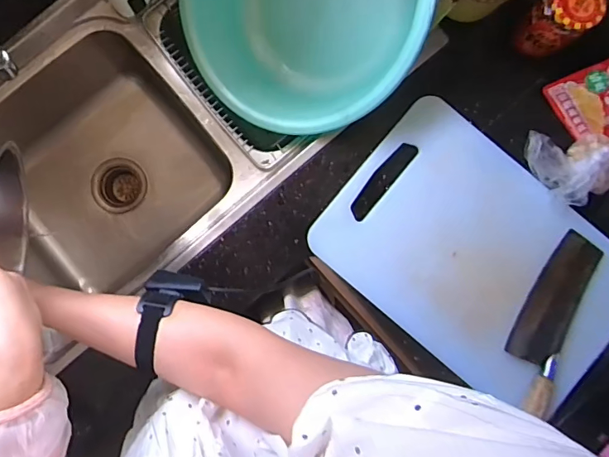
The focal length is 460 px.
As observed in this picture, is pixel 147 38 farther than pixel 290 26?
No

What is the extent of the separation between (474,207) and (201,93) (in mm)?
452

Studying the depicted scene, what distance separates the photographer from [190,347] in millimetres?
425

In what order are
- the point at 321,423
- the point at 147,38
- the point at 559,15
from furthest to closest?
the point at 147,38 > the point at 559,15 > the point at 321,423

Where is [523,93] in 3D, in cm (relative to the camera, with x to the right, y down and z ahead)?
(32.5, -20.4, 70.9)

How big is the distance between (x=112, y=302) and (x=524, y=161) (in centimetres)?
60.7

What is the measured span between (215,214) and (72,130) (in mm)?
398

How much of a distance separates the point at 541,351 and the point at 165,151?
2.345ft

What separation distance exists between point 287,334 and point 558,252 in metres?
0.434

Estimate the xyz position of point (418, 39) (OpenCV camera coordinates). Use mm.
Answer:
(139, -234, 569)

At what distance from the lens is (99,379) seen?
0.679 m

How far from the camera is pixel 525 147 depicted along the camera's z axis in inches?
27.93

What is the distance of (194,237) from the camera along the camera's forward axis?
2.310ft

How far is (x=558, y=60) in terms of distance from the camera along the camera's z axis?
2.320 ft

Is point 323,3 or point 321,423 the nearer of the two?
point 321,423

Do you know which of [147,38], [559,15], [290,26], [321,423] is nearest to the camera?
[321,423]

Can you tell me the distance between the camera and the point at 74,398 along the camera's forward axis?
2.191ft

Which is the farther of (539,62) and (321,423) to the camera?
(539,62)

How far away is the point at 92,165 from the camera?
2.946ft

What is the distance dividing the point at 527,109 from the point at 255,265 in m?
0.468

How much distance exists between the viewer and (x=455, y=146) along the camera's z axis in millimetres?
695

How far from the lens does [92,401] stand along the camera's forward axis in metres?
0.675

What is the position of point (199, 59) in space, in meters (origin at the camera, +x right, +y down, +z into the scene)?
(-0.169, -0.271, 0.710)
